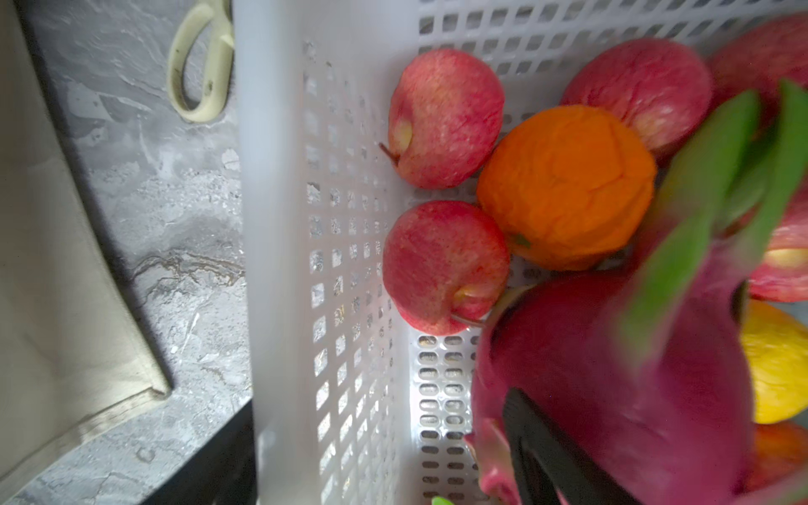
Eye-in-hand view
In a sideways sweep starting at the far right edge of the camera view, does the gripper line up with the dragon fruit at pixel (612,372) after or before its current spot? before
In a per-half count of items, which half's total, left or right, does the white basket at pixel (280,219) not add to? right
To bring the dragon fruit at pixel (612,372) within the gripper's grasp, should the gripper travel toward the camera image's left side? no
